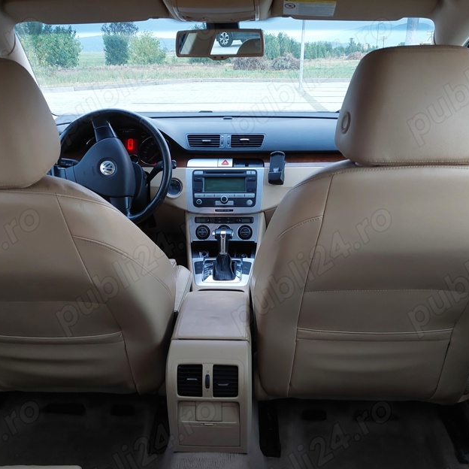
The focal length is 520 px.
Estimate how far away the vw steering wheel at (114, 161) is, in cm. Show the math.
Opposite edges: (61, 133), (166, 195)
Actual span ~ 40.8 cm
Span in pixels = sqrt((166 - 61)**2 + (195 - 133)**2) = 122 px
Distance = focal length * actual span / span in pixels = 520 * 40.8 / 122 = 173.9 cm
